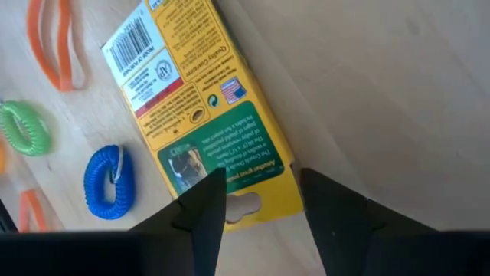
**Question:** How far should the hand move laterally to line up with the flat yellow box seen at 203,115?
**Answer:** 1.1in left

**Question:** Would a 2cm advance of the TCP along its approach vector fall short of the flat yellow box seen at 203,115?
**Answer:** no

